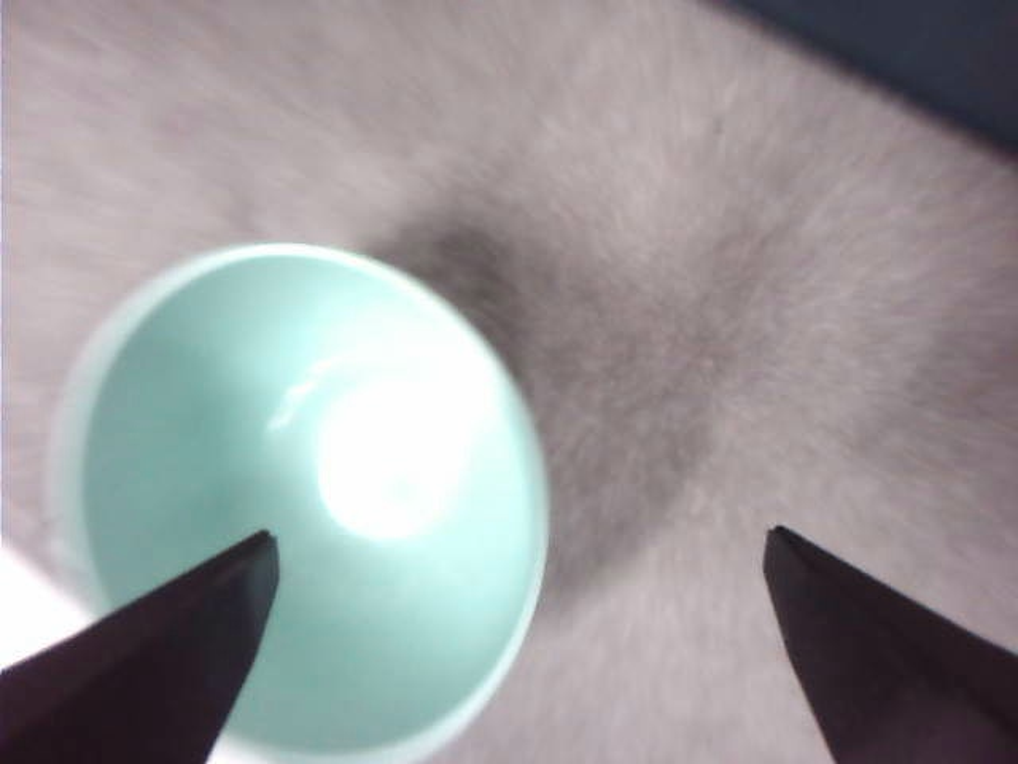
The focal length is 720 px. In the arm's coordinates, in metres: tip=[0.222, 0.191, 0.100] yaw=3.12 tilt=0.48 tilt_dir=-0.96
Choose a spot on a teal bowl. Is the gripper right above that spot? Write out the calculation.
Teal bowl: pixel (303, 508)
Going straight down, the gripper lands at: (606, 492)
Offset right in the picture: about -0.086 m
Offset up in the picture: about -0.008 m
Picture right, in the arm's axes = (cos(yaw), sin(yaw)) = (cos(3.12), sin(3.12)) = (-1.000, 0.022)
Picture up, in the arm's axes = (-sin(yaw), cos(yaw)) = (-0.022, -1.000)
Move = offset right * picture right + offset up * picture up = -0.086 * (-1.000, 0.022) + (-0.008) * (-0.022, -1.000) = (0.086, 0.006) m
New position = tip + move = (0.222, 0.191) + (0.086, 0.006) = (0.308, 0.197) m
Length of the move = sqrt(0.086^2 + 0.006^2) = 0.086 m
Lined up (within 0.02 m)? 0.086 >= 0.02, so no
